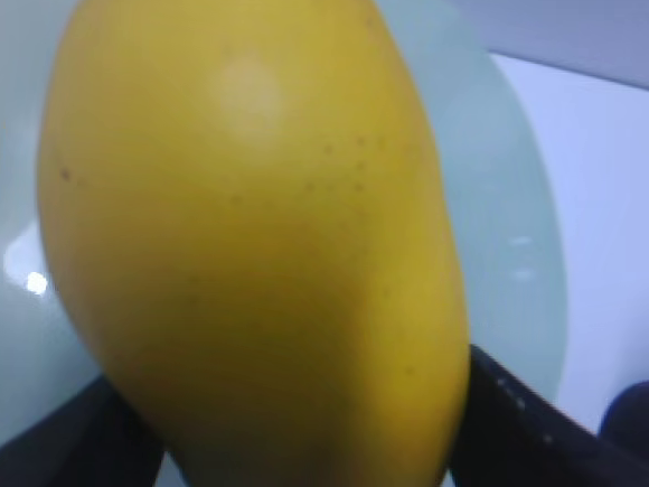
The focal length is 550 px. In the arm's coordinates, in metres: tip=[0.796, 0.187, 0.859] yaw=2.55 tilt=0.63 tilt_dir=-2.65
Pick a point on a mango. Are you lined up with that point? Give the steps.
Mango: pixel (254, 254)
Where the gripper would land if it went straight down: (302, 378)
Error right in the picture ≈ -0.025 m
Error up in the picture ≈ 0.019 m
Picture right, in the arm's axes = (cos(yaw), sin(yaw)) = (cos(2.55), sin(2.55)) = (-0.830, 0.558)
Picture up, in the arm's axes = (-sin(yaw), cos(yaw)) = (-0.558, -0.830)
Move = error right · picture right + error up · picture up = -0.025 · (-0.830, 0.558) + 0.019 · (-0.558, -0.830) = (0.010, -0.030) m
Goal = tip + move = (0.796, 0.187) + (0.010, -0.030) = (0.806, 0.157) m
Length of the move = √(0.010² + (-0.030)²) = 0.032 m
Lined up (within 0.02 m)? 0.032 ≥ 0.02, so no
